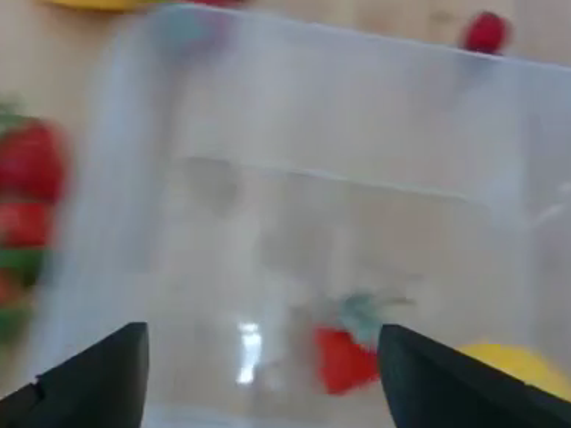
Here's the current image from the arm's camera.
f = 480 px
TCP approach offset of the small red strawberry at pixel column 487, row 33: 0.175 meters
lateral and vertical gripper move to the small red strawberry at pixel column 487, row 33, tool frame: right: 0.128 meters and up: 0.083 meters
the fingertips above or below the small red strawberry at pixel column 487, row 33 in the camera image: below
